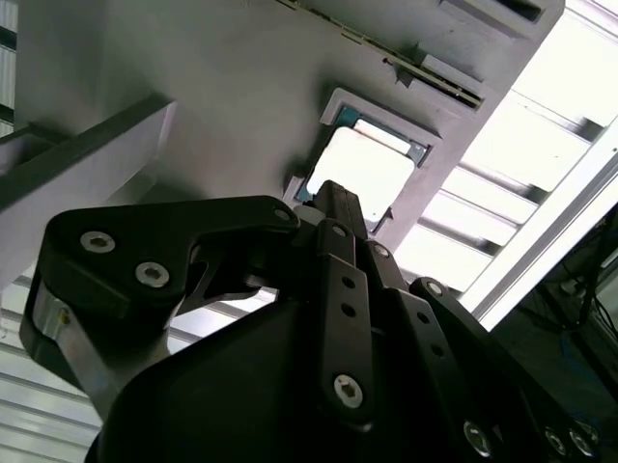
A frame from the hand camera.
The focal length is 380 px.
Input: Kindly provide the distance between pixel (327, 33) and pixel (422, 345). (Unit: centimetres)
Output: 14.2 cm
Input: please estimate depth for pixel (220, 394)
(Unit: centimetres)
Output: 6.2 cm
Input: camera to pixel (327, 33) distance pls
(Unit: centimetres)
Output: 16.9 cm
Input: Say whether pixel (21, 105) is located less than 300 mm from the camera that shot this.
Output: yes
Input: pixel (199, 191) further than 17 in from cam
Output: no
